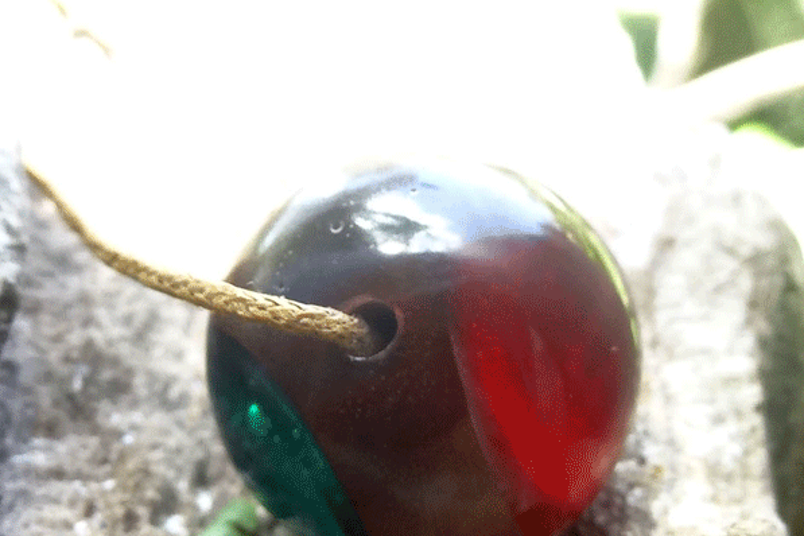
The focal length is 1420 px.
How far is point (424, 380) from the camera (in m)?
0.070
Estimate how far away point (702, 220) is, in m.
0.102
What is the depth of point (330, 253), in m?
0.072
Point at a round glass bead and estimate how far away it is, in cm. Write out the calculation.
Pixel: (438, 373)
Endpoints: (236, 462), (620, 276)
Apparent size = sqrt((620 - 236)**2 + (462 - 276)**2) = 427 px
True size ~ 2.2 cm
Depth = focal length * true size / apparent size = 1420 * 2.2 / 427 = 7.3 cm
